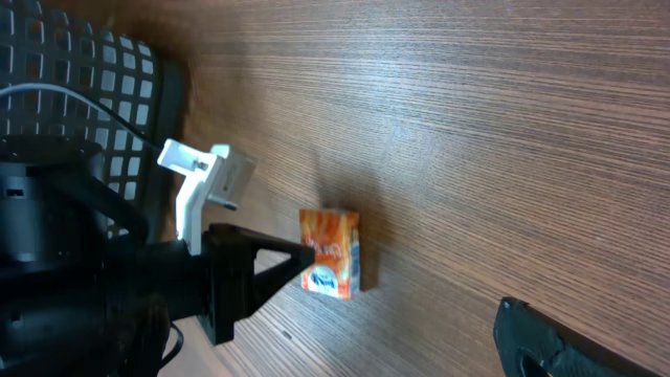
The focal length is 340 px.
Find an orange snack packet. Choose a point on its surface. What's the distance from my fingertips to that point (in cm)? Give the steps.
Where the fingertips would meet: pixel (331, 312), depth ≈ 9.5 cm
Orange snack packet: pixel (329, 226), depth ≈ 28.6 cm
Ahead = object depth - fingertip depth = 28.6 - 9.5 = 19.1 cm
Right of the fingertips ≈ -0.2 cm
Down from the fingertips ≈ -0.2 cm
Distance = sqrt(ahead^2 + right^2 + down^2) = sqrt(19.1^2 + (-0.2)^2 + (-0.2)^2) = 19.1 cm
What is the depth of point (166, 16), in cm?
50.0
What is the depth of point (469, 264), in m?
0.241
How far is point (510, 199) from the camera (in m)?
0.224
